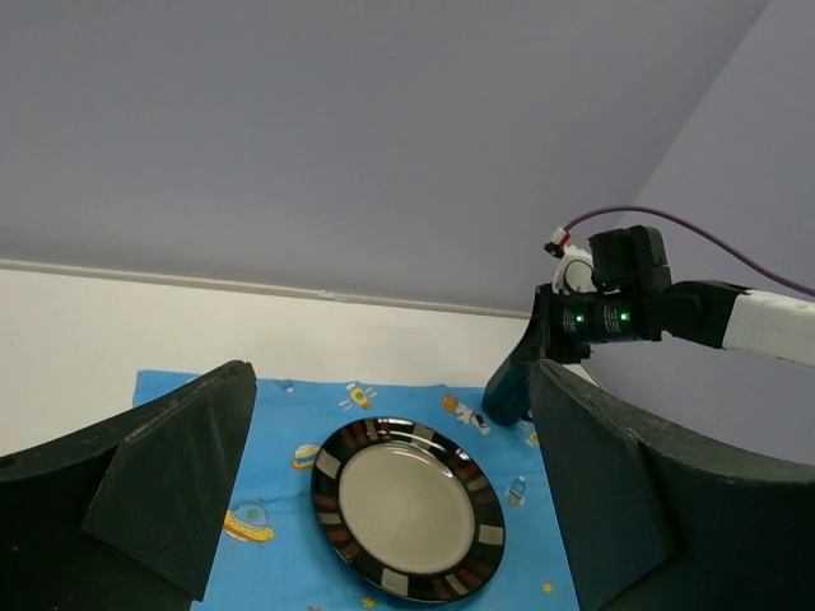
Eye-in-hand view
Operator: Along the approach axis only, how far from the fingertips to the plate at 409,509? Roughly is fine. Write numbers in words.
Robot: Nine centimetres
